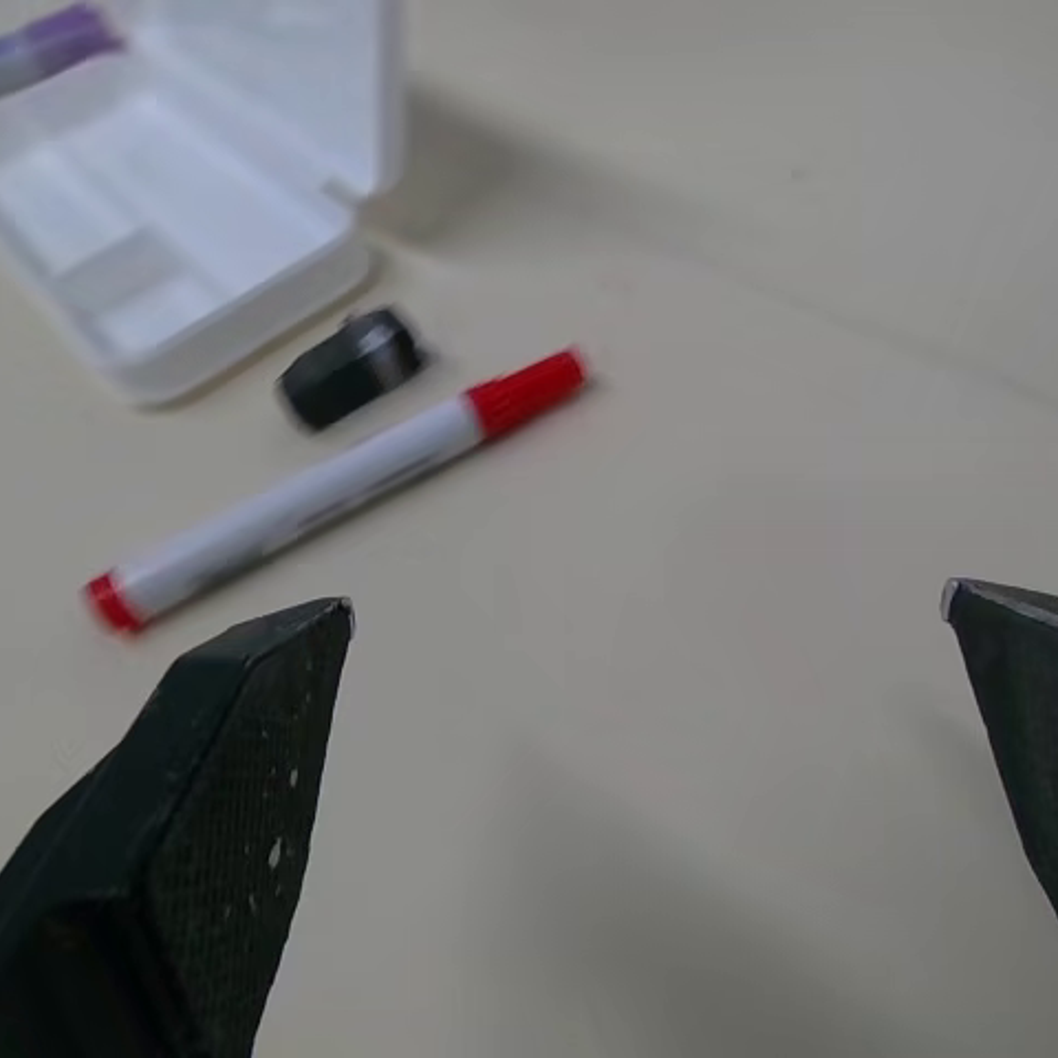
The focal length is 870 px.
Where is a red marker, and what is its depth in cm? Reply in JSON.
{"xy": [155, 583], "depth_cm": 22.6}
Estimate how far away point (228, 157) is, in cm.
33.3
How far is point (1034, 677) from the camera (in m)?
0.084
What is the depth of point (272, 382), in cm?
27.7
